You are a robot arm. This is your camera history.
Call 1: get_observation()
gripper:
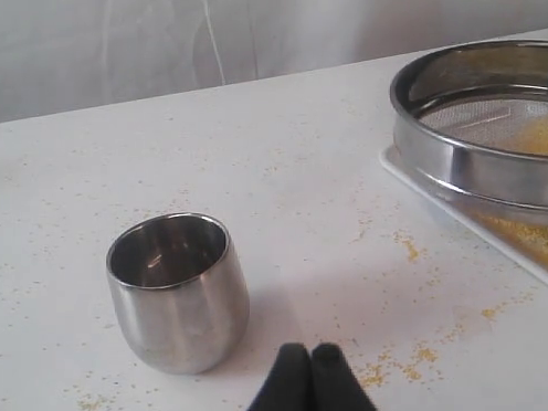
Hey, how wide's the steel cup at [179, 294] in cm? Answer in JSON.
{"estimate_cm": 6.9}
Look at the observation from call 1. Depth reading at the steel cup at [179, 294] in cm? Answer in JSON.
{"estimate_cm": 26.5}
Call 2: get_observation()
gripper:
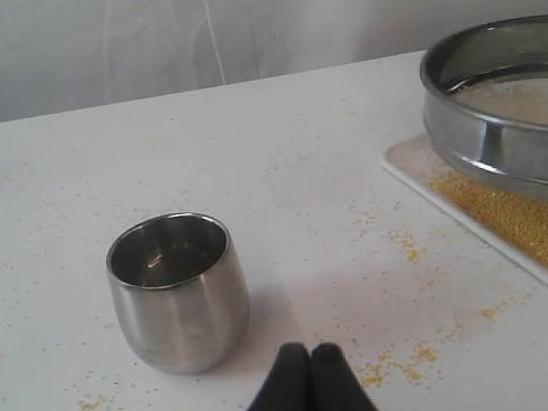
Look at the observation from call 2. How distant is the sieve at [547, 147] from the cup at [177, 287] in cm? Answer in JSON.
{"estimate_cm": 22.2}
